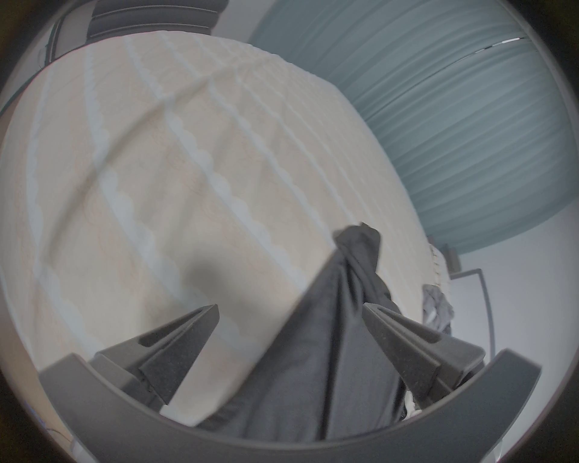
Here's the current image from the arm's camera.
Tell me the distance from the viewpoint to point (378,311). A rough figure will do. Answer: About 77 millimetres.
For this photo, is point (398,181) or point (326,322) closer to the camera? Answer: Point (326,322).
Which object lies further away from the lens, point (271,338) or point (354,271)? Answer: Point (354,271).
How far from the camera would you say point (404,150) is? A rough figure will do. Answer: About 1030 millimetres.
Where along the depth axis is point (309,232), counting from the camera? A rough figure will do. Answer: About 173 millimetres.
